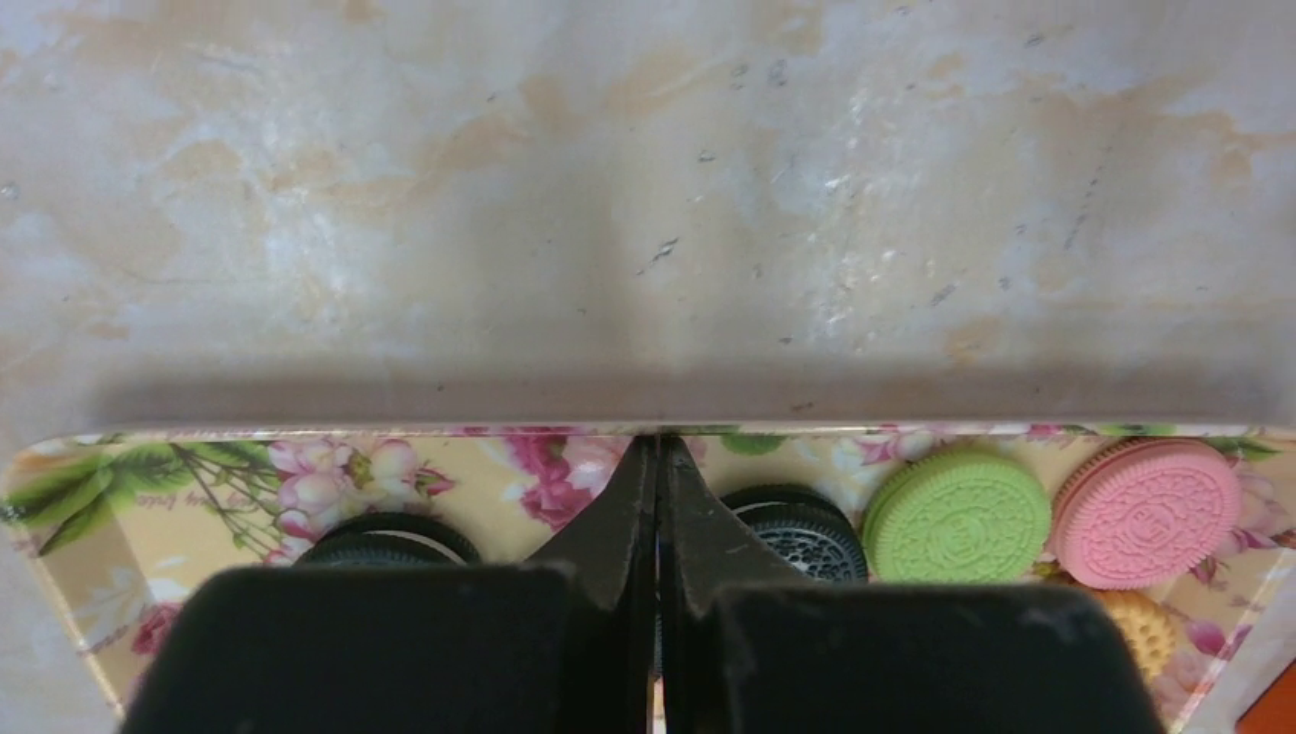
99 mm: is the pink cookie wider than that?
no
